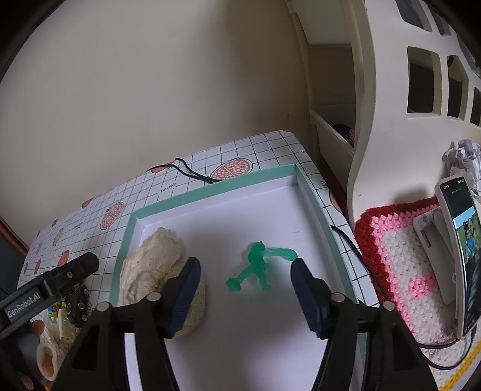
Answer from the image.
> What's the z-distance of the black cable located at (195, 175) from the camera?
30.0 cm
